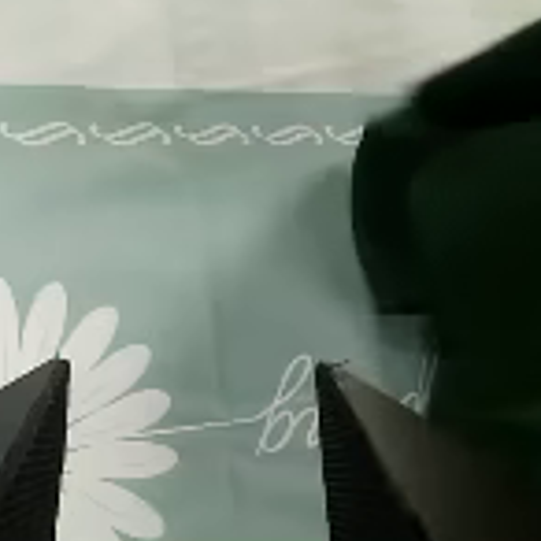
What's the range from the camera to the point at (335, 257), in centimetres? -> 37.6cm
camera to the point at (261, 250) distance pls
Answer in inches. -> 14.2in
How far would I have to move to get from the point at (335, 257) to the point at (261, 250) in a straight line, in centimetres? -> 3.5cm
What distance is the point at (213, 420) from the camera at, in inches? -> 13.4in
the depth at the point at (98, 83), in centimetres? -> 34.0cm
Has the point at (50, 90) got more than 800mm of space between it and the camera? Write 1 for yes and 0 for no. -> 0
